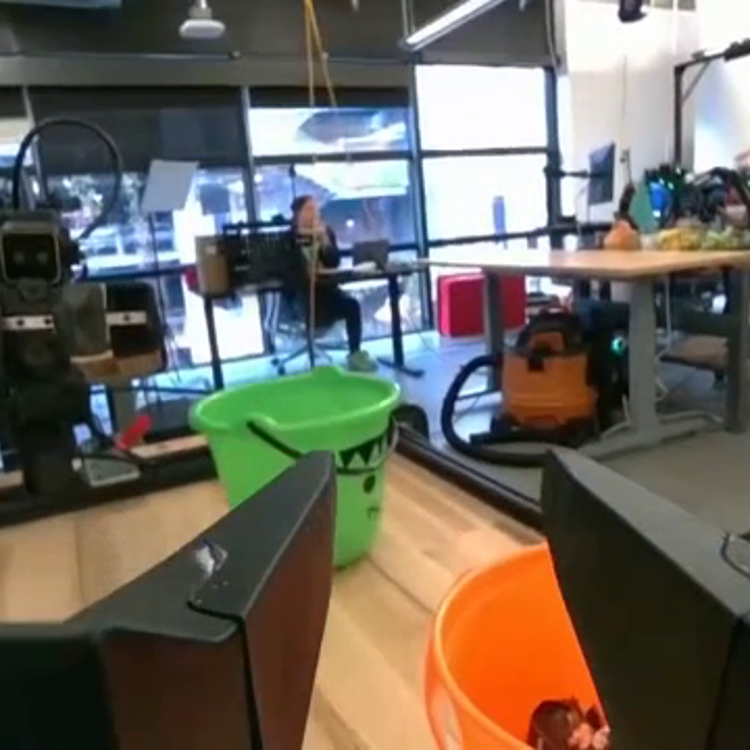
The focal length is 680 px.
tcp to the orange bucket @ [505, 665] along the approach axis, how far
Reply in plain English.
5.2 inches forward.
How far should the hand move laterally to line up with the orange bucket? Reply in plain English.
About 1.5 inches right, I think.
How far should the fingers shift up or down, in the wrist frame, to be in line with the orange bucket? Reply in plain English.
Offset is 6.5 inches down.
